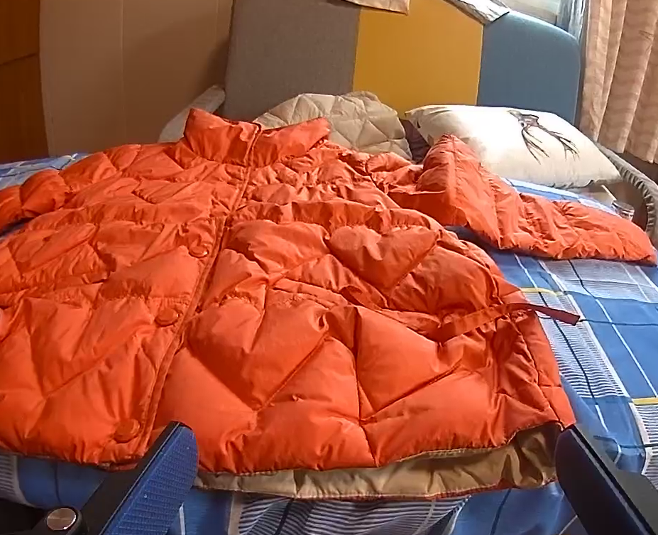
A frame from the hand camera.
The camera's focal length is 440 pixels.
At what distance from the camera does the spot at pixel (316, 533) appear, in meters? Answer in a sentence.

Relative to the camera, the spot at pixel (316, 533) sits at a depth of 0.225 meters.

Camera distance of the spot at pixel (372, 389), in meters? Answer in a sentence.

Looking through the camera, the spot at pixel (372, 389) is about 0.237 meters away.

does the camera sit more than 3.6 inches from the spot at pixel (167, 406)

Yes.

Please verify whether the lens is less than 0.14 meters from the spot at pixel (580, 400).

No.

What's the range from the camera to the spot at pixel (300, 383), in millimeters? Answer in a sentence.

The camera is separated from the spot at pixel (300, 383) by 232 millimeters.

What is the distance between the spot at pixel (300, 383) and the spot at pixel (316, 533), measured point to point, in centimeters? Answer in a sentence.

Going straight from the spot at pixel (300, 383) to the spot at pixel (316, 533) covers 9.3 centimeters.

